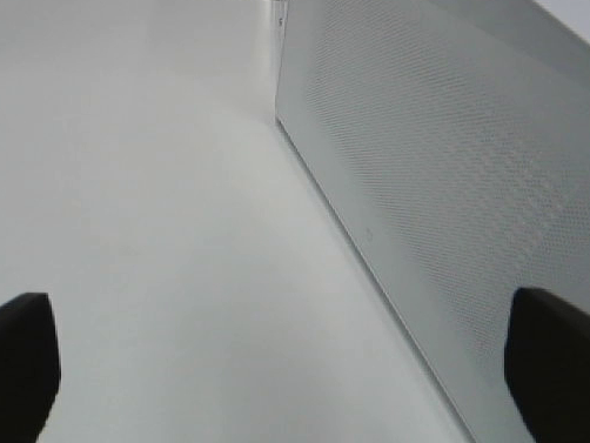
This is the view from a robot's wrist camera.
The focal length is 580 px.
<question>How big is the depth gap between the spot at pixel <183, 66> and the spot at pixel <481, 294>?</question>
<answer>About 24.3 centimeters</answer>
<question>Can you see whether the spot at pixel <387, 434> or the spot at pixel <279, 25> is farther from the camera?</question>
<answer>The spot at pixel <279, 25></answer>
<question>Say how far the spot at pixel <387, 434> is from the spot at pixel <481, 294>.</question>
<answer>About 11.0 centimeters</answer>
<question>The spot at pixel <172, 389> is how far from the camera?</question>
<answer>About 36.9 centimeters</answer>
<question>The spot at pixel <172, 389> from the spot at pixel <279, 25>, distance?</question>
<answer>About 41.2 centimeters</answer>
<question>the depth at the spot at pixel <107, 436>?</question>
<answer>About 34.8 centimeters</answer>
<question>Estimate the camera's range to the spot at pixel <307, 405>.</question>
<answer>About 37.1 centimeters</answer>
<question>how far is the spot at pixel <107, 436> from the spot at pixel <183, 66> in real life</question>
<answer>About 35.2 centimeters</answer>
